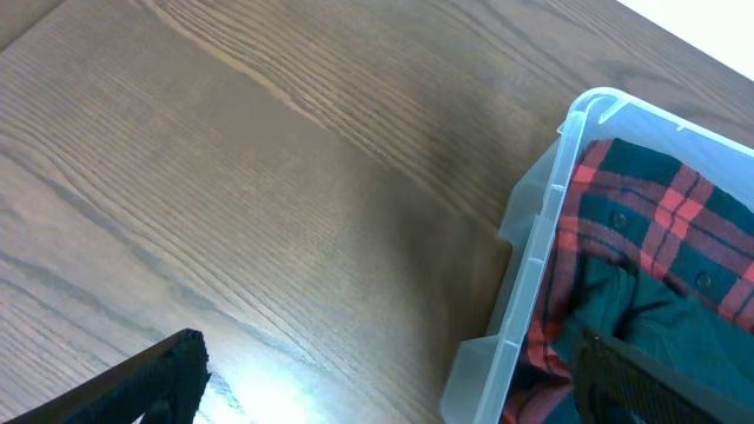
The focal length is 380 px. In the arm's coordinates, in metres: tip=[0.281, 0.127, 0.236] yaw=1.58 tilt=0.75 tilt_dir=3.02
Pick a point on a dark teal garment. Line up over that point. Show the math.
Dark teal garment: pixel (629, 306)
Spot straight below the gripper: (342, 332)
Offset right in the image ≈ 0.161 m
Offset up in the image ≈ 0.017 m
Image right, in the arm's axes = (cos(yaw), sin(yaw)) = (cos(1.58), sin(1.58)) = (-0.009, 1.000)
Image up, in the arm's axes = (-sin(yaw), cos(yaw)) = (-1.000, -0.009)
Move = offset right * image right + offset up * image up = 0.161 * (-0.009, 1.000) + 0.017 * (-1.000, -0.009) = (-0.018, 0.161) m
Target = tip + move = (0.281, 0.127) + (-0.018, 0.161) = (0.263, 0.288) m
Distance to move = sqrt((-0.018)^2 + 0.161^2) = 0.162 m
Lined up before the move (within 0.02 m)? 0.162 >= 0.02, so no
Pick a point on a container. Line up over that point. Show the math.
Container: pixel (608, 116)
Spot straight below the gripper: (342, 332)
Offset right in the image ≈ 0.178 m
Offset up in the image ≈ 0.149 m
Image right, in the arm's axes = (cos(yaw), sin(yaw)) = (cos(1.58), sin(1.58)) = (-0.009, 1.000)
Image up, in the arm's axes = (-sin(yaw), cos(yaw)) = (-1.000, -0.009)
Move = offset right * image right + offset up * image up = 0.178 * (-0.009, 1.000) + 0.149 * (-1.000, -0.009) = (-0.151, 0.177) m
Target = tip + move = (0.281, 0.127) + (-0.151, 0.177) = (0.130, 0.304) m
Distance to move = sqrt((-0.151)^2 + 0.177^2) = 0.233 m
Lined up before the move (within 0.02 m)? 0.233 >= 0.02, so no
